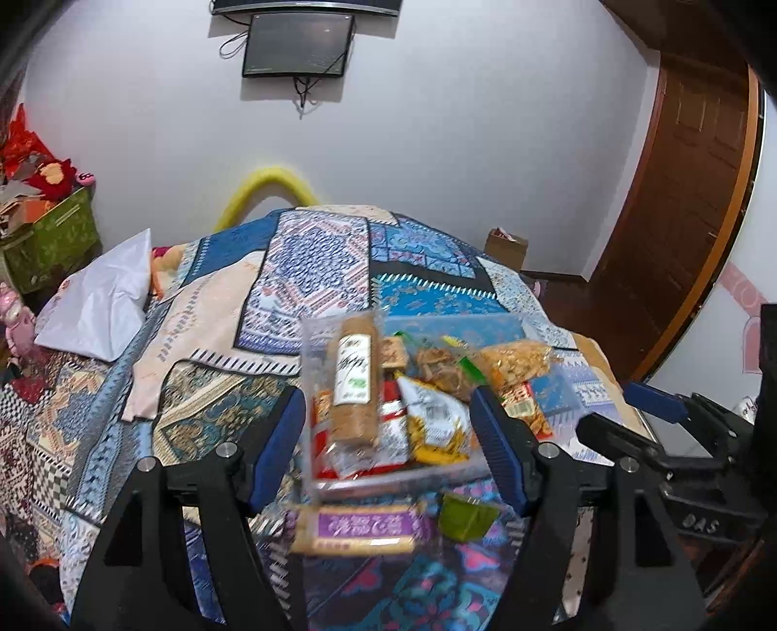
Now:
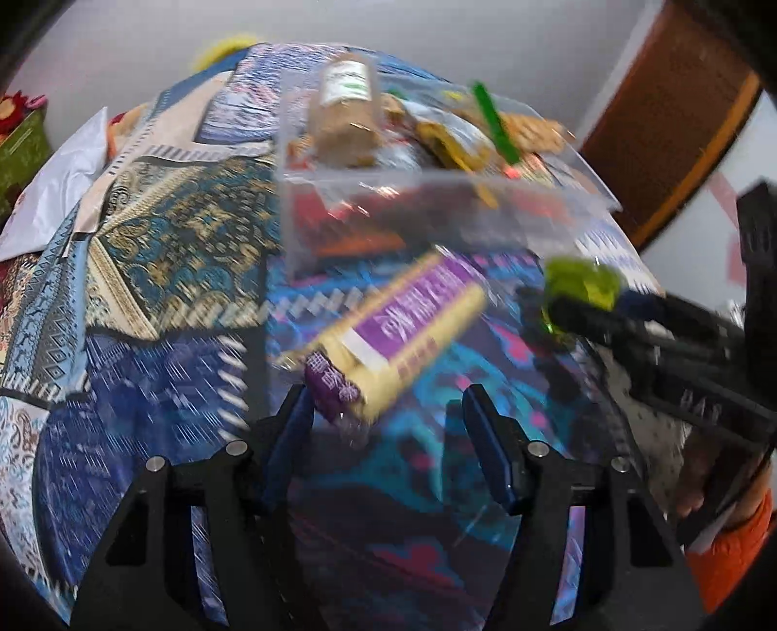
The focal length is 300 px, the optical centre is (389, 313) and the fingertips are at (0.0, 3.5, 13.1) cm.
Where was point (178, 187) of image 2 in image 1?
[223, 395]
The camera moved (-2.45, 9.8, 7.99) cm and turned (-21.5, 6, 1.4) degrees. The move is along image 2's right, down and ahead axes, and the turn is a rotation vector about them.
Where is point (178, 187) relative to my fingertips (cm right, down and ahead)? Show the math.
Match in image 1: (223, 395)
Lens distortion: too large to triangulate
Depth ≈ 19.4 cm
Right of the camera ≈ -18.2 cm
Down from the camera ≈ -10.9 cm
Offset = (right, down, depth) − fingertips = (-18.2, -10.9, 19.4) − (0.0, 3.5, 13.1) = (-18.2, -14.4, 6.3) cm
If I closed now, would that point be between the fingertips? no
